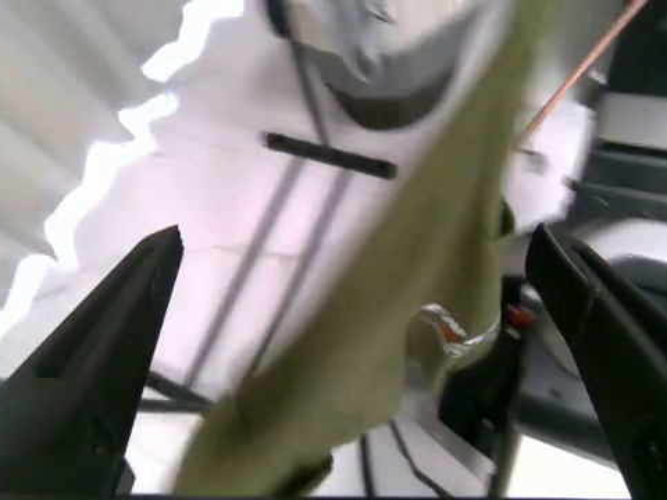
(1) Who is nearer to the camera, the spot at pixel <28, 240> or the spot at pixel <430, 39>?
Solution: the spot at pixel <430, 39>
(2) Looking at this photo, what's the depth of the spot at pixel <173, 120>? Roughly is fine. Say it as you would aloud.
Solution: one hundred forty-three centimetres
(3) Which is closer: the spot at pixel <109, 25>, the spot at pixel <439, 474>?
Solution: the spot at pixel <439, 474>
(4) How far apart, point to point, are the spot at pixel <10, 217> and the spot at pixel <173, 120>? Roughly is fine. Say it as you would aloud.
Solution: fifty-four centimetres
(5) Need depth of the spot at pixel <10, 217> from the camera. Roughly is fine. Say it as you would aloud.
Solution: one hundred sixteen centimetres
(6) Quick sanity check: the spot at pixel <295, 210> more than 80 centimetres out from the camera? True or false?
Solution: true
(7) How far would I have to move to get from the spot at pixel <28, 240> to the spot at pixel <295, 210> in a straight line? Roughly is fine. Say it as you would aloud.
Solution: seventy-five centimetres
